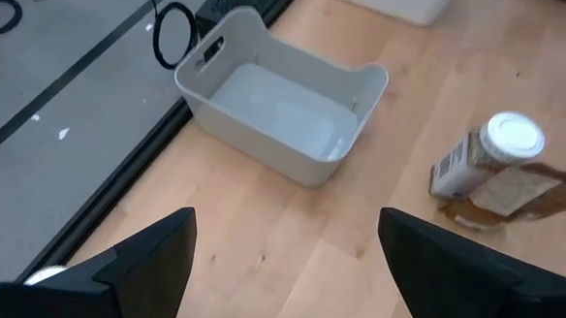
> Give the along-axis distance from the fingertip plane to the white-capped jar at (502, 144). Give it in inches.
about 6.0 in
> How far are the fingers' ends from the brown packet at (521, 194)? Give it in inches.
about 10.4 in
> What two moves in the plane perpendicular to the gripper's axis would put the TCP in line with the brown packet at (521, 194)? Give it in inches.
right: 8.4 in, down: 2.1 in
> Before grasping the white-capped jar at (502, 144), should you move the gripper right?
yes
